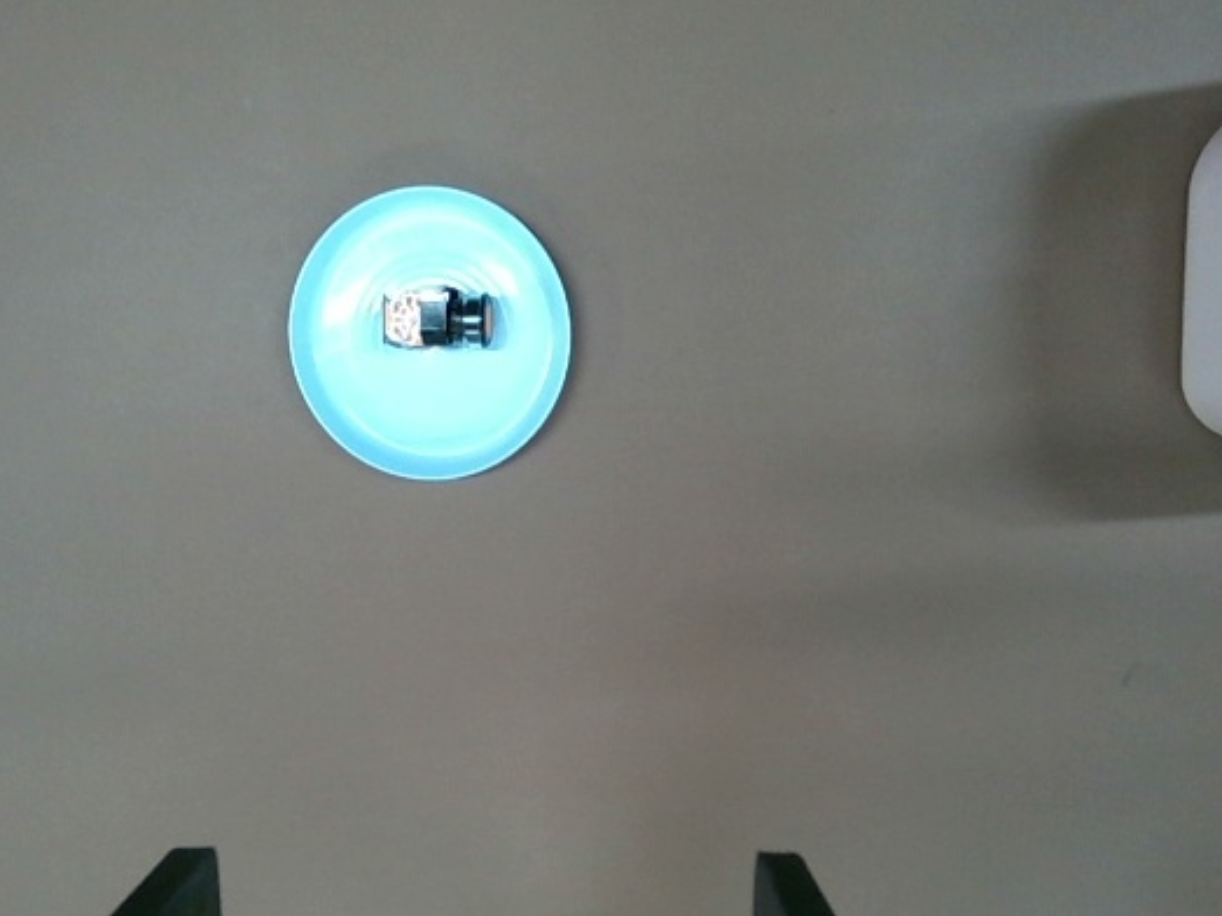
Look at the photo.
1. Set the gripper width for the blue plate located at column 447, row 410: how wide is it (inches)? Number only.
7.2
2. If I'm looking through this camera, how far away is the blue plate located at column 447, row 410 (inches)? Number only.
23.9
